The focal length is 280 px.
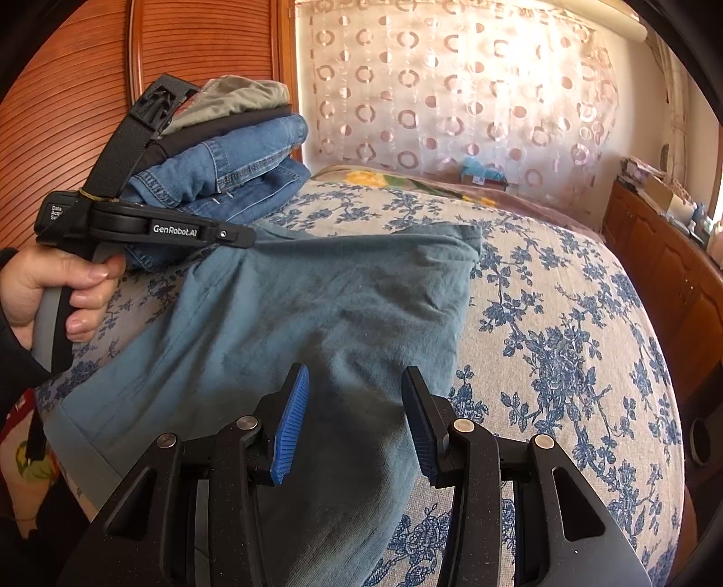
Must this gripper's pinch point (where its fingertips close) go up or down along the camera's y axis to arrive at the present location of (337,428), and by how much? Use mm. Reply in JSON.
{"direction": "down", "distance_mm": 19}

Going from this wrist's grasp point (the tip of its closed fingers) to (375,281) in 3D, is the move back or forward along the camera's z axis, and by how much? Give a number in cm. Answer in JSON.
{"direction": "forward", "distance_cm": 5.9}

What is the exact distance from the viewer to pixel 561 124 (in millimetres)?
1164

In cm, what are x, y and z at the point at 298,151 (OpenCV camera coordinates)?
(-44.9, -119.2, 198.3)

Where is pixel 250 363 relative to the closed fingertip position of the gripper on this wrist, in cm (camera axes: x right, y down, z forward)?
(-5.9, -0.1, 1.4)

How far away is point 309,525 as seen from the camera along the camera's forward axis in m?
0.076

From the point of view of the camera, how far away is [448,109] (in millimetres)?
1481

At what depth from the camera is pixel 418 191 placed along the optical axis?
111.7 cm

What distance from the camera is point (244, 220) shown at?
27.4cm

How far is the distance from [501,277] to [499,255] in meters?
0.039

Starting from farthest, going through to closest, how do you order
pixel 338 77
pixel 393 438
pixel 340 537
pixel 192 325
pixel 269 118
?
pixel 338 77 → pixel 269 118 → pixel 192 325 → pixel 393 438 → pixel 340 537

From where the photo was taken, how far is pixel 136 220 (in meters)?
0.111

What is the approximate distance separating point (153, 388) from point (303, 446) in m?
0.098

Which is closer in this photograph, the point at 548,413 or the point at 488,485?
the point at 488,485

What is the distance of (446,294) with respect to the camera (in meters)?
0.170

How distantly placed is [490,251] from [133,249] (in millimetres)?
344

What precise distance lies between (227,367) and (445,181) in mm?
2025

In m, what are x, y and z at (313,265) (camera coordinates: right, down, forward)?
(-0.031, -0.026, 0.210)

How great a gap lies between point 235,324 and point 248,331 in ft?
0.033

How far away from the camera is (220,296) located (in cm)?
18.3

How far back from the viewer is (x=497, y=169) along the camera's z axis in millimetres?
1601

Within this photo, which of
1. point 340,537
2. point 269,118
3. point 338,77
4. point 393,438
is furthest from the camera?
point 338,77

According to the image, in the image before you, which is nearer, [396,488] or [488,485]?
[488,485]

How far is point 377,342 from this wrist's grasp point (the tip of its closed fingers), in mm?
24

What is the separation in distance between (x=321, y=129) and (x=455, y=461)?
2.308 m

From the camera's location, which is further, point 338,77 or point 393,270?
point 338,77

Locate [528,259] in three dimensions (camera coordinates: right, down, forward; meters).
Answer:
(0.175, -0.040, 0.238)
